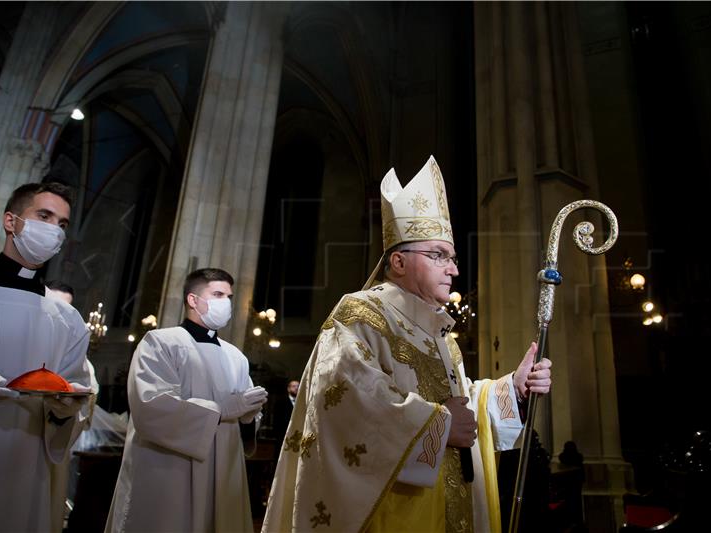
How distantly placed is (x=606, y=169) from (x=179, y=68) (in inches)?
499

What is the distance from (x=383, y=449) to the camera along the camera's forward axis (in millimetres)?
1387

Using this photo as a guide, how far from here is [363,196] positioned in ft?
50.7

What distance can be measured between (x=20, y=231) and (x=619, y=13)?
11.6 meters

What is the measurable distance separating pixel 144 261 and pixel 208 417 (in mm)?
15551

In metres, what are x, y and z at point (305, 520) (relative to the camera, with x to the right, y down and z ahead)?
(-0.15, 0.74, 1.39)

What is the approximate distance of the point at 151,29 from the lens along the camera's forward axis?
1326cm

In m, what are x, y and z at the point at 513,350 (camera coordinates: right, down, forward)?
(1.55, 0.82, 4.62)

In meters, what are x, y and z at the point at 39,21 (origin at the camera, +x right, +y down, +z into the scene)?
(-7.99, -6.20, 12.19)

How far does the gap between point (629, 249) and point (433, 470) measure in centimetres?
755

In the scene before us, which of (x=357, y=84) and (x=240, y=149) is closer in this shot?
(x=240, y=149)

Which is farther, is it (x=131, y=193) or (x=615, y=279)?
(x=131, y=193)

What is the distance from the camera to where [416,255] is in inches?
74.3

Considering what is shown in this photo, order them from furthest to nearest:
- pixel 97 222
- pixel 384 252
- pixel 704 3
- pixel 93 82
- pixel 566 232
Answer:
pixel 97 222 → pixel 93 82 → pixel 704 3 → pixel 566 232 → pixel 384 252

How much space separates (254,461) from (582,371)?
12.8ft

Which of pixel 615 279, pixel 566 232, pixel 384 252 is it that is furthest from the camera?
pixel 615 279

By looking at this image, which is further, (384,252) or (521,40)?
(521,40)

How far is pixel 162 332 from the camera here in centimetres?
271

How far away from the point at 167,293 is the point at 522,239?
15.7 feet

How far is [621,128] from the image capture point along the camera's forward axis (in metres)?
8.95

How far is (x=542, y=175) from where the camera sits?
4999 mm

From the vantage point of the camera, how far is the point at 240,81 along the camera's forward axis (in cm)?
815

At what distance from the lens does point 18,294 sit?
213 cm
